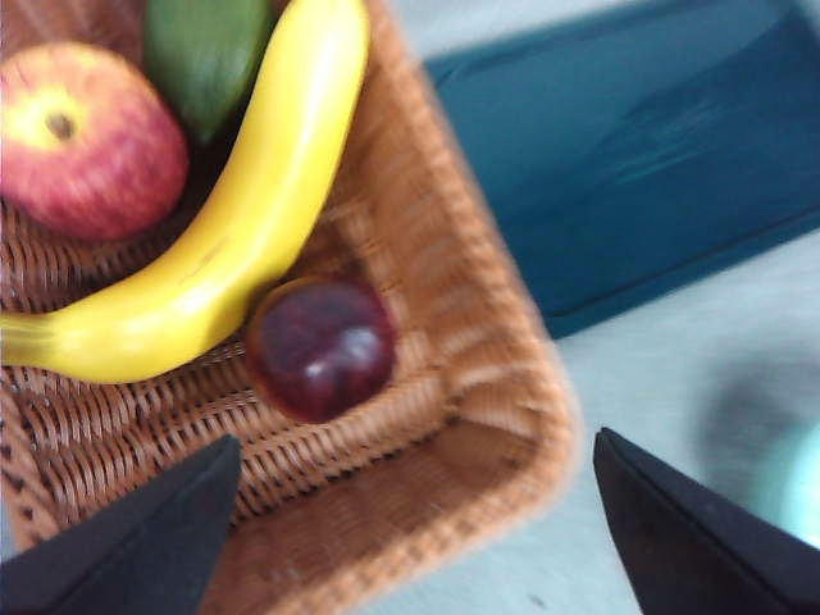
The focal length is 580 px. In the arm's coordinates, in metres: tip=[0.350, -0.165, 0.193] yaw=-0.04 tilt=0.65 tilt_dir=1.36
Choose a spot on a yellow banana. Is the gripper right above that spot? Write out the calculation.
Yellow banana: pixel (245, 245)
Spot straight below the gripper: (380, 461)
Error right in the picture: about -0.058 m
Error up in the picture: about 0.084 m
Picture right, in the arm's axes = (cos(yaw), sin(yaw)) = (cos(-0.04), sin(-0.04)) = (0.999, -0.040)
Picture up, in the arm's axes = (-sin(yaw), cos(yaw)) = (0.040, 0.999)
Move = error right * picture right + error up * picture up = -0.058 * (0.999, -0.040) + 0.084 * (0.040, 0.999) = (-0.055, 0.086) m
New position = tip + move = (0.350, -0.165) + (-0.055, 0.086) = (0.295, -0.079) m
Length of the move = sqrt((-0.055)^2 + 0.086^2) = 0.102 m
Lined up (within 0.02 m)? 0.102 >= 0.02, so no
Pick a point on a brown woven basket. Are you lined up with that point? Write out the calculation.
Brown woven basket: pixel (474, 386)
Spot straight below the gripper: (380, 461)
Error right in the picture: about 0.041 m
Error up in the picture: about 0.032 m
Picture right, in the arm's axes = (cos(yaw), sin(yaw)) = (cos(-0.04), sin(-0.04)) = (0.999, -0.040)
Picture up, in the arm's axes = (-sin(yaw), cos(yaw)) = (0.040, 0.999)
Move = error right * picture right + error up * picture up = 0.041 * (0.999, -0.040) + 0.032 * (0.040, 0.999) = (0.042, 0.030) m
New position = tip + move = (0.350, -0.165) + (0.042, 0.030) = (0.392, -0.135) m
Length of the move = sqrt(0.042^2 + 0.030^2) = 0.052 m
Lined up (within 0.02 m)? 0.052 >= 0.02, so no
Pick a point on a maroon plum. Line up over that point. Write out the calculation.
Maroon plum: pixel (322, 350)
Spot straight below the gripper: (380, 461)
Error right in the picture: about -0.026 m
Error up in the picture: about 0.038 m
Picture right, in the arm's axes = (cos(yaw), sin(yaw)) = (cos(-0.04), sin(-0.04)) = (0.999, -0.040)
Picture up, in the arm's axes = (-sin(yaw), cos(yaw)) = (0.040, 0.999)
Move = error right * picture right + error up * picture up = -0.026 * (0.999, -0.040) + 0.038 * (0.040, 0.999) = (-0.024, 0.039) m
New position = tip + move = (0.350, -0.165) + (-0.024, 0.039) = (0.326, -0.126) m
Length of the move = sqrt((-0.024)^2 + 0.039^2) = 0.046 m
Lined up to begin with (within 0.02 m)? 0.046 >= 0.02, so no
